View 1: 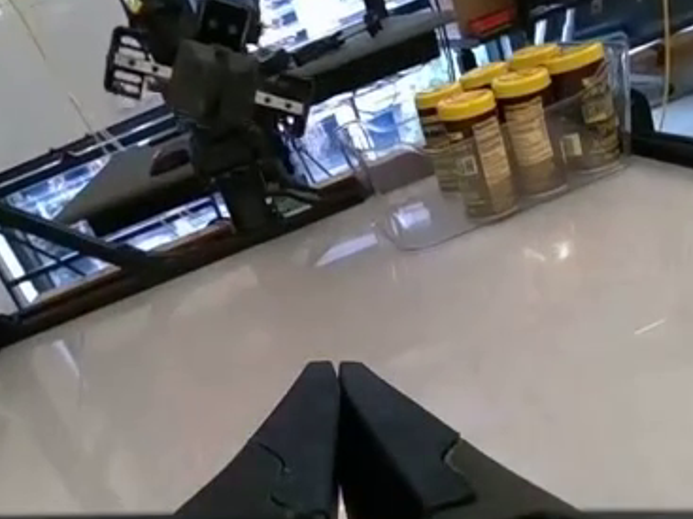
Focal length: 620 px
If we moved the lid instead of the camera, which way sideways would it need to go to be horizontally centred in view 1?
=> Left
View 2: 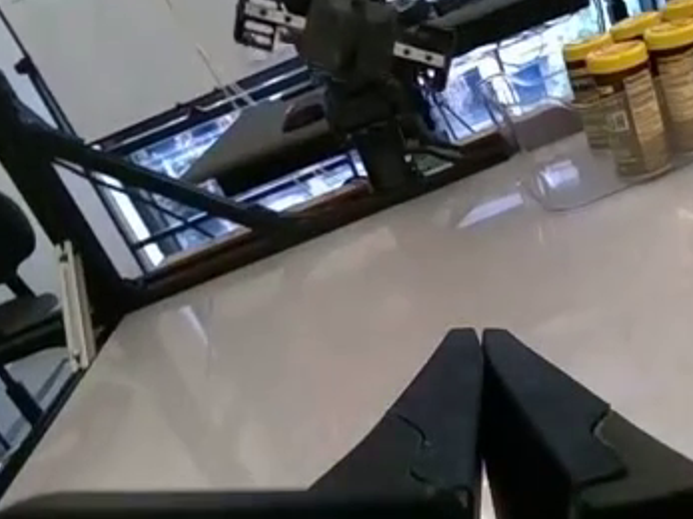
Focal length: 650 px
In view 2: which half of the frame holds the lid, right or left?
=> Right
